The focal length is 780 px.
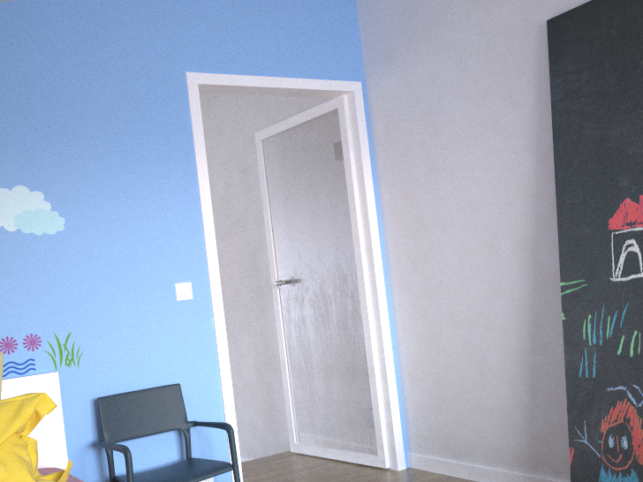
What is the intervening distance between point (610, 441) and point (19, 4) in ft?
9.84

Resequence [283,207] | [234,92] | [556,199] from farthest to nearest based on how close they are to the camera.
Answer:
[283,207], [234,92], [556,199]

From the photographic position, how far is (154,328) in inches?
139

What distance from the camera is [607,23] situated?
3.01 m

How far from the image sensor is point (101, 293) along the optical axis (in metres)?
3.43

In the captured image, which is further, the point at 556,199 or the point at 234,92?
the point at 234,92

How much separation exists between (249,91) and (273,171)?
0.97m

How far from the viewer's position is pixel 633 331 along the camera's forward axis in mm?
2846

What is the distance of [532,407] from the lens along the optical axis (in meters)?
3.48

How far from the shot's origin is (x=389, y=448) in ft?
13.9

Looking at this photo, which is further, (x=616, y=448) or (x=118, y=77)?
(x=118, y=77)

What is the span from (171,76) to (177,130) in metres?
0.26

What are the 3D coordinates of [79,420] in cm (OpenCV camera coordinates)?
(-104, 77, 331)

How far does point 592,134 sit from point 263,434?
3496 millimetres

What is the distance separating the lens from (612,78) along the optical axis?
2.98 meters

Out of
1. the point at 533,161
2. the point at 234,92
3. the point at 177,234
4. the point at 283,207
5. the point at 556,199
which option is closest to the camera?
the point at 556,199

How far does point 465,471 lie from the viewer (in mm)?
3850

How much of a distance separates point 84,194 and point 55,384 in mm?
836

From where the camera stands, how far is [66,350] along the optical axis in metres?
3.32

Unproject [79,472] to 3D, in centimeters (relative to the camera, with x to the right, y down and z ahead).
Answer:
(-104, 99, 329)

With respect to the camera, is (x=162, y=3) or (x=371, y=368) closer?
(x=162, y=3)

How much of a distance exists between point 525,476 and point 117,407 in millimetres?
1852

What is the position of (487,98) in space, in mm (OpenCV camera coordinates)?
(756, -646, 3601)
